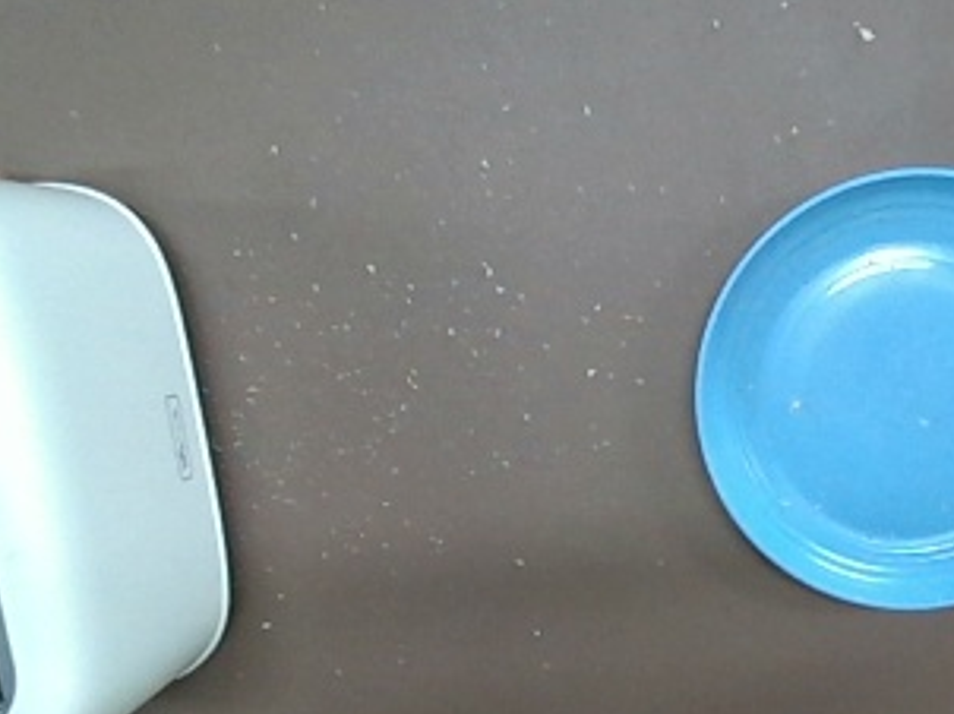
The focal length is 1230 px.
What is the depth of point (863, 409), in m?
0.566
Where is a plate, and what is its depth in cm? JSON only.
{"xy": [914, 393], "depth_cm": 56.5}
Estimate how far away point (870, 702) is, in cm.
59.9
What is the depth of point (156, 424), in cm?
51.0
